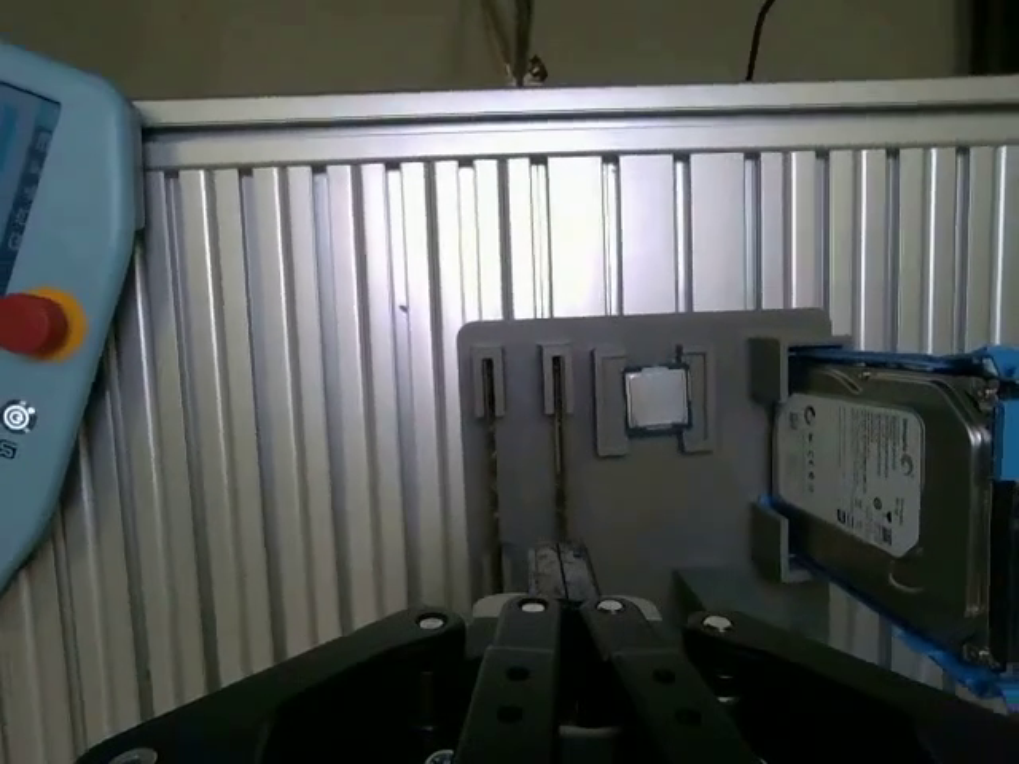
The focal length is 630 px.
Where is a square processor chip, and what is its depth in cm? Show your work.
Pixel: (655, 397)
Edges: (657, 366), (657, 430)
Size in the image = 430 - 366 = 64 px
Real size ≈ 3.4 cm
Depth = focal length · real size / size in the image = 630 · 3.4 / 64 = 33.5 cm
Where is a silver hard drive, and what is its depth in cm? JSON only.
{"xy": [873, 478], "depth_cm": 25.8}
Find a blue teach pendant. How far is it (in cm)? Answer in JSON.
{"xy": [40, 319], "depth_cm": 29.3}
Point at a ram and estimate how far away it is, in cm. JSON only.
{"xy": [558, 478], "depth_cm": 34.6}
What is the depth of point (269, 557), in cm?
35.8
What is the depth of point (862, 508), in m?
0.27
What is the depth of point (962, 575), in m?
0.21
